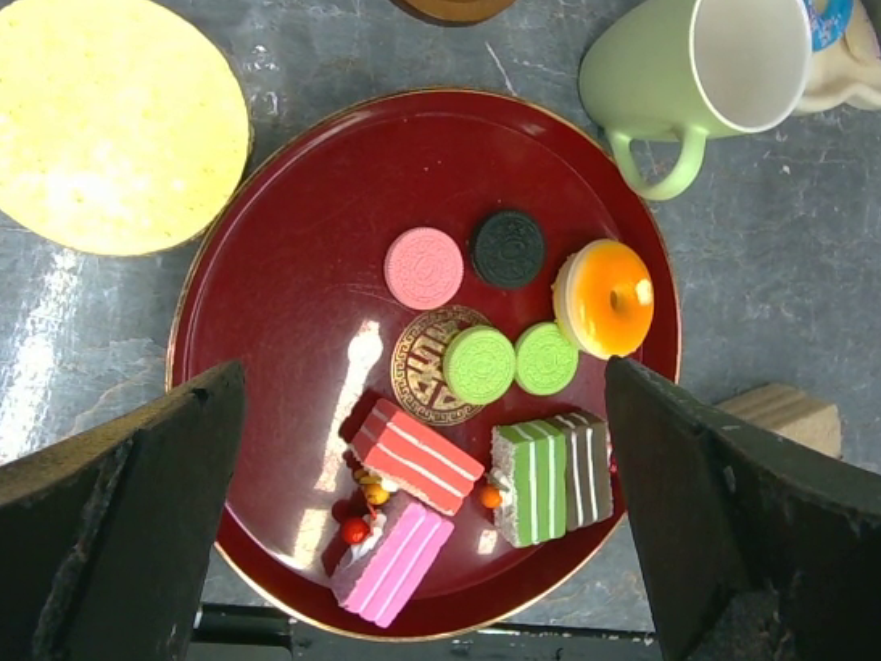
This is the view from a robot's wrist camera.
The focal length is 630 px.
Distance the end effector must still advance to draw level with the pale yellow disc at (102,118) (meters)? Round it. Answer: 0.13 m
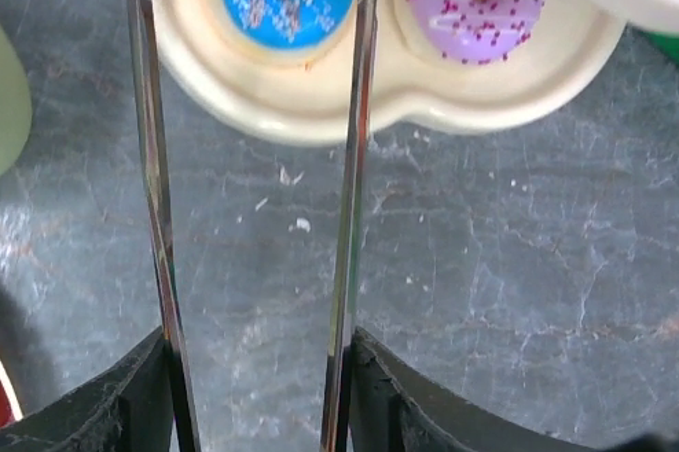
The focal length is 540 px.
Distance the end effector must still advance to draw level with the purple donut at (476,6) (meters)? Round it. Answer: 0.16 m
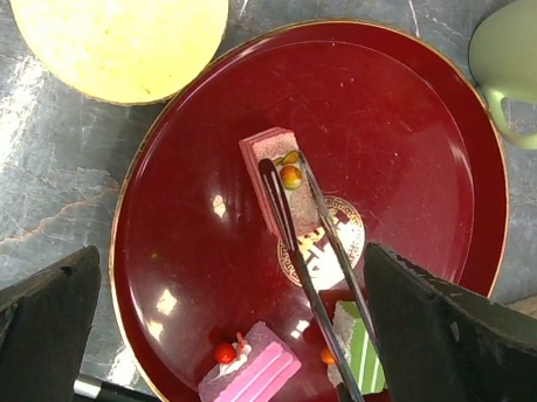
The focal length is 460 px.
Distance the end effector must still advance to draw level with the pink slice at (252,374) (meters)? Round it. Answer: 0.03 m
